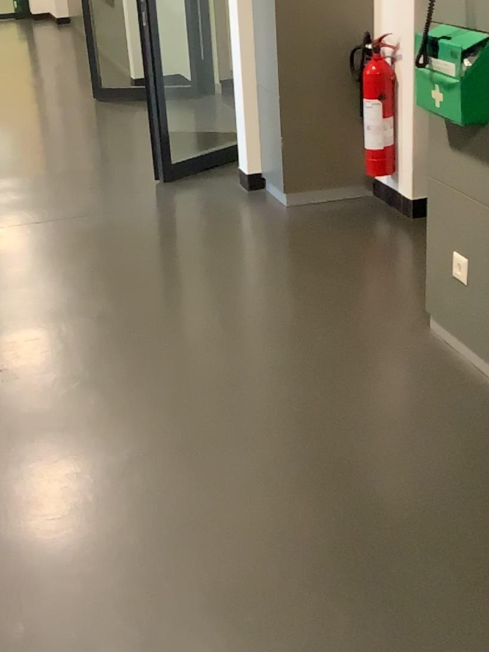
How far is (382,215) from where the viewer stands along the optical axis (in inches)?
188

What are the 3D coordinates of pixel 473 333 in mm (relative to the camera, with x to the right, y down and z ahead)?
(748, 23, 3159)

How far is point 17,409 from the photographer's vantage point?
10.2 feet

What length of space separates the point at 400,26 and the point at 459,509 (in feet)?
8.60

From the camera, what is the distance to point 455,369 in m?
3.22

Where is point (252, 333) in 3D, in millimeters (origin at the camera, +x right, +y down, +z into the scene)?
(28, 26, 3571)

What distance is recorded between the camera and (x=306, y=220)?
15.6 ft

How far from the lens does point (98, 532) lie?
2.51 metres

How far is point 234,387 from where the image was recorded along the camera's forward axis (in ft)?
10.5

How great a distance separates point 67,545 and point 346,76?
10.2 ft

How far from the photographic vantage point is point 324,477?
2.68m

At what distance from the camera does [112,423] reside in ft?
9.89

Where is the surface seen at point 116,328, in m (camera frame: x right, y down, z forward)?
(-0.49, 0.01, 3.67)

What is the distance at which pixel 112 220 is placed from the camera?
4923 mm
